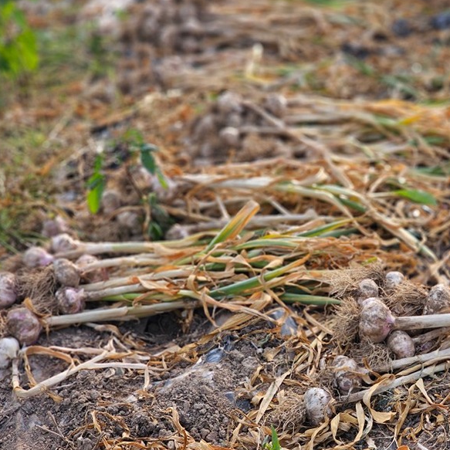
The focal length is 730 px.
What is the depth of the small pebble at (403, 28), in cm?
511.3
